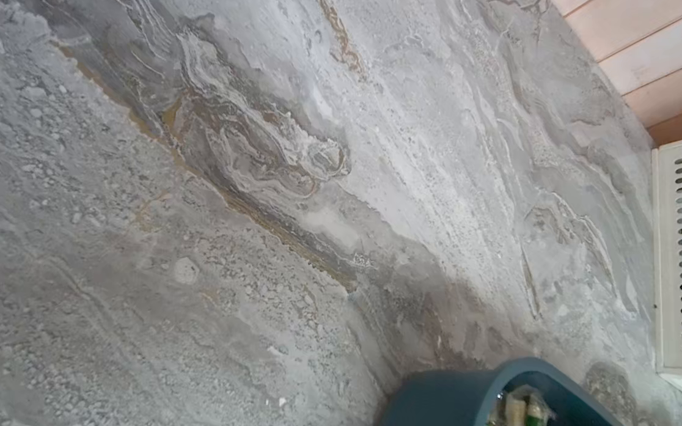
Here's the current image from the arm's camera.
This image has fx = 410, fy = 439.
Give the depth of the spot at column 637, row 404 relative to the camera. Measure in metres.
About 0.388 metres.
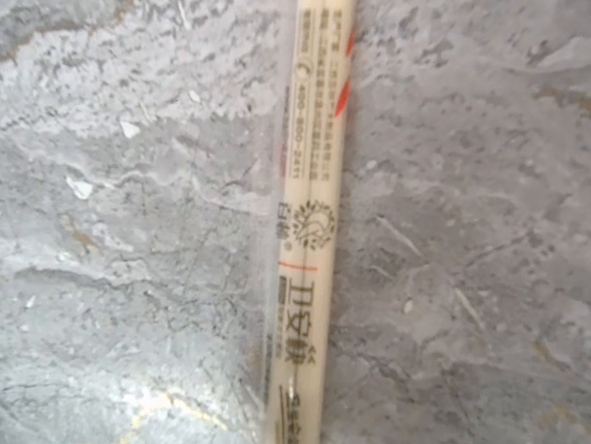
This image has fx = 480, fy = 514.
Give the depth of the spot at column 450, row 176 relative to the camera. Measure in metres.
About 0.103 metres.
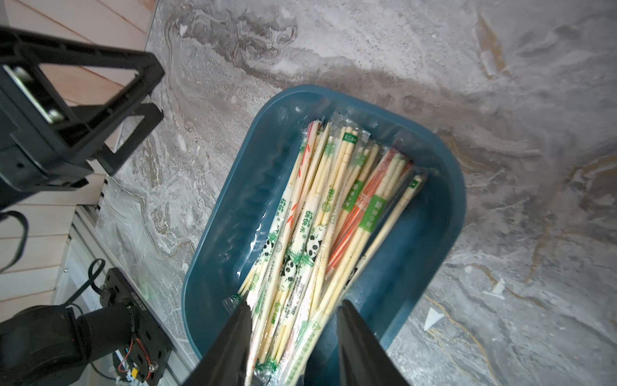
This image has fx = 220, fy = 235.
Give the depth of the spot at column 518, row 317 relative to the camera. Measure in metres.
About 0.151 metres.
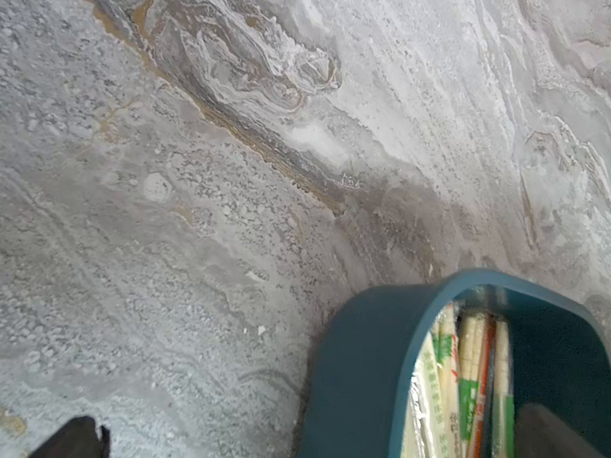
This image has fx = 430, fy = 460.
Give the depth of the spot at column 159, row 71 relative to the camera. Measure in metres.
About 0.162 metres.
